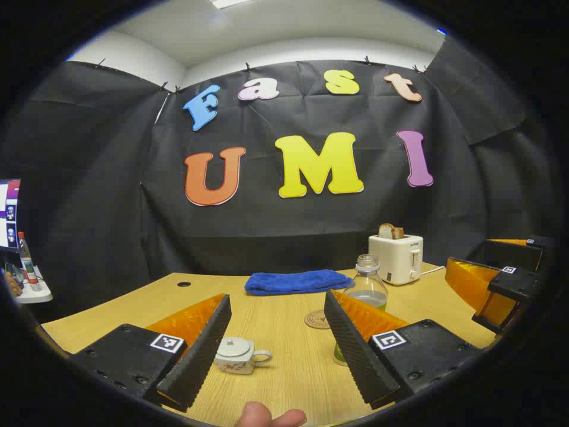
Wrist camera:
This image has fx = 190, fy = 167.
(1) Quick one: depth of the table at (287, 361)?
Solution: 20.6 cm
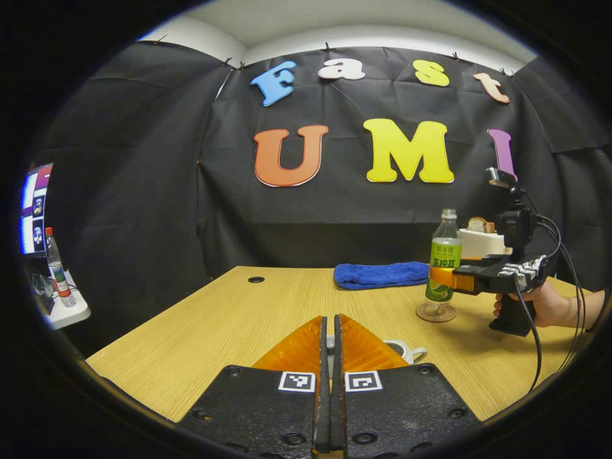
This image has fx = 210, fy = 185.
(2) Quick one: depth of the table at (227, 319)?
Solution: 35.1 cm
